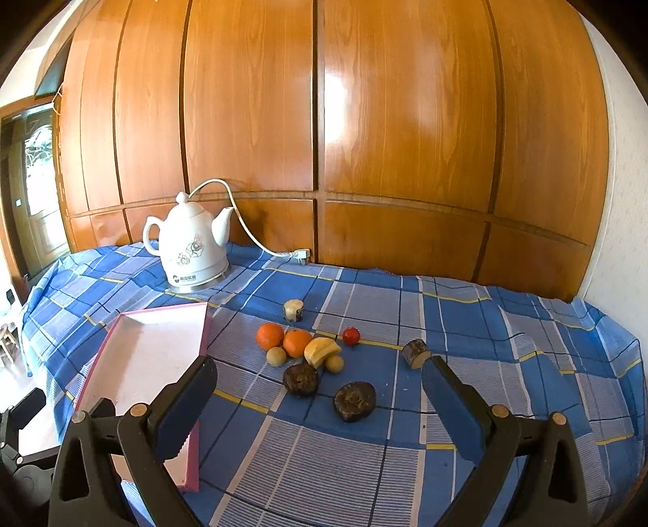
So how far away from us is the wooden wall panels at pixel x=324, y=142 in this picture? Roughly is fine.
about 18 inches

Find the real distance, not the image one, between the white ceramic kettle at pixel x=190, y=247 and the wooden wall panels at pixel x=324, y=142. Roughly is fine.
about 13 inches

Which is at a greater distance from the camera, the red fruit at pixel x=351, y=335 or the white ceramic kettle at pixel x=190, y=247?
the white ceramic kettle

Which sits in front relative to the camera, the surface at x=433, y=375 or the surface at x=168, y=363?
the surface at x=433, y=375

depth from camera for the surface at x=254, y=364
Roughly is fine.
about 12 inches

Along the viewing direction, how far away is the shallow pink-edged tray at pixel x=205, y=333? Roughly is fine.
about 13 inches

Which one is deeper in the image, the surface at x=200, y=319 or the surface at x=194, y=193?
the surface at x=194, y=193

